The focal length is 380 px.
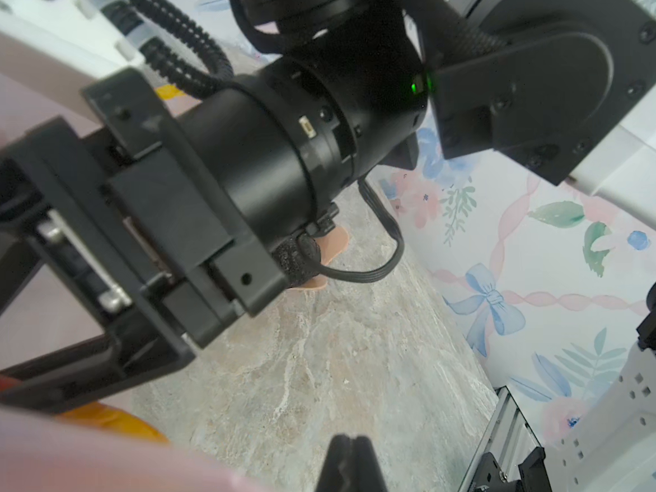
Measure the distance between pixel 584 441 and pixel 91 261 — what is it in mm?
420

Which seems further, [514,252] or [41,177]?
[514,252]

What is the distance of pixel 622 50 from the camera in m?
0.12

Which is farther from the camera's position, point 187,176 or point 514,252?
point 514,252

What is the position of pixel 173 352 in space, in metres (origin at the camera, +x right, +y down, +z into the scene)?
(-0.041, 0.027, 0.105)

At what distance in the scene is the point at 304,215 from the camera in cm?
14.0

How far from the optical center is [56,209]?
9.2cm

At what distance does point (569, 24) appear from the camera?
11.9 cm

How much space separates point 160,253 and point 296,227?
5.4cm

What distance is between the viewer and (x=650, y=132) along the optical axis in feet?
0.46

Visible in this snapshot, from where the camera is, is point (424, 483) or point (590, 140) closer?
point (590, 140)

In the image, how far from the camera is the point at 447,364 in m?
0.62

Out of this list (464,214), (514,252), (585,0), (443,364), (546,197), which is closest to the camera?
(585,0)

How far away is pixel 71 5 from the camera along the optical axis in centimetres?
12.4

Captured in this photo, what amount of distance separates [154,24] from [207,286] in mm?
102

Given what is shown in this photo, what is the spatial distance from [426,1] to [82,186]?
11.7 cm

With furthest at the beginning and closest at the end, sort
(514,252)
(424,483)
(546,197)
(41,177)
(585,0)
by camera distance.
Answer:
1. (514,252)
2. (546,197)
3. (424,483)
4. (585,0)
5. (41,177)

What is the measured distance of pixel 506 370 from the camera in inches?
29.37

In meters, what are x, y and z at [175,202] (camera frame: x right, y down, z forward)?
(-0.038, -0.010, 0.098)

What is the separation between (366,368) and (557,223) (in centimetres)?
45.6

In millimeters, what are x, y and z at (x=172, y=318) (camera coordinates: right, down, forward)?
(-42, 18, 107)

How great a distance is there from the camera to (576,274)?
2.129 feet

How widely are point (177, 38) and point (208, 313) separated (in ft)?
0.33
